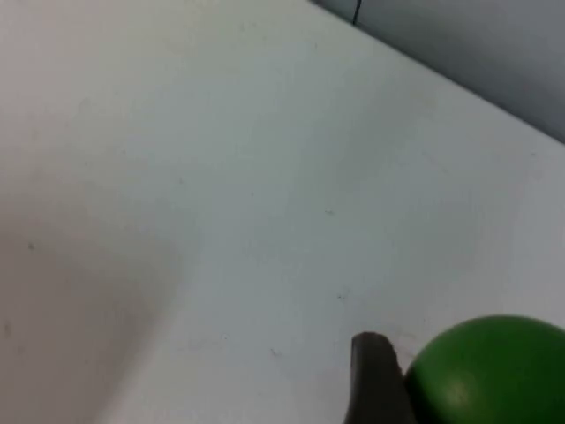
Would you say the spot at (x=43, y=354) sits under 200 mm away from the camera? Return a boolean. false
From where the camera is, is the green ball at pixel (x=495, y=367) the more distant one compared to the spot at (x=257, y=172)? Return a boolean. false
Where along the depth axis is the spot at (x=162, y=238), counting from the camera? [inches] Its depth is about 15.6 in.
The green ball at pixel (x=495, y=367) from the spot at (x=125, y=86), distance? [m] That's roughly 0.386 m.
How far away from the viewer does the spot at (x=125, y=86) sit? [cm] 41.9 cm from the camera.
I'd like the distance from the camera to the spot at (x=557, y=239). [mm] About 402 mm from the camera.
